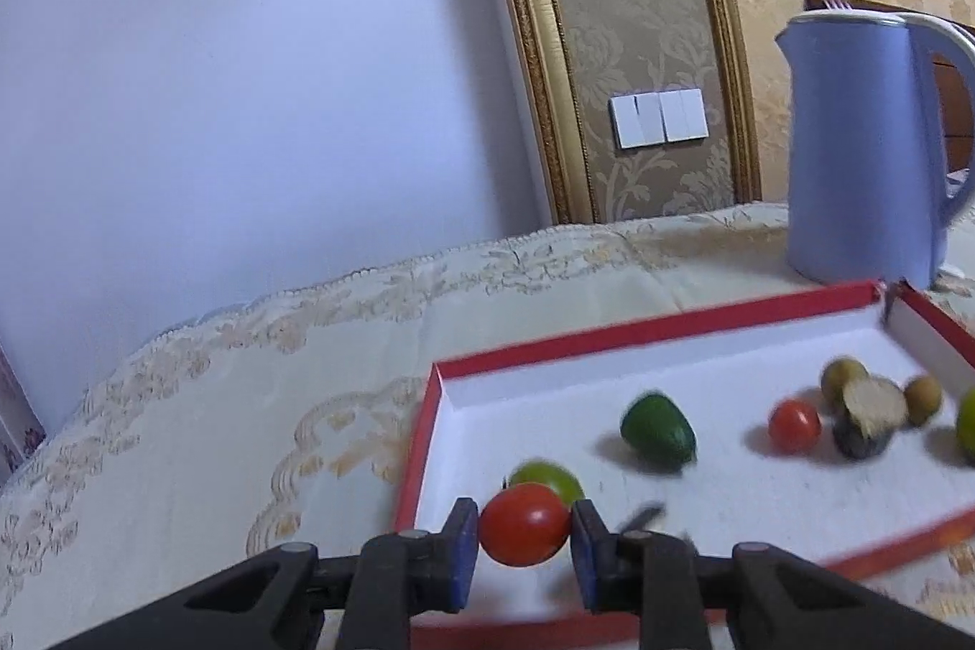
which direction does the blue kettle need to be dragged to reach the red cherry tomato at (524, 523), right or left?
left

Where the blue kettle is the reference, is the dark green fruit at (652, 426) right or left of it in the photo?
left

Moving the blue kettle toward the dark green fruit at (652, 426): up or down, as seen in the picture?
down

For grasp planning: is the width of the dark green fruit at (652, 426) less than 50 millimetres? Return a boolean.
true

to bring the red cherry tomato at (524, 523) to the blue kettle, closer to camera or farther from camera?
farther

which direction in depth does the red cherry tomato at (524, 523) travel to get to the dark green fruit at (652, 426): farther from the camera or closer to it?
farther

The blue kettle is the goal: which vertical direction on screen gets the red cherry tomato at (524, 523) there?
up

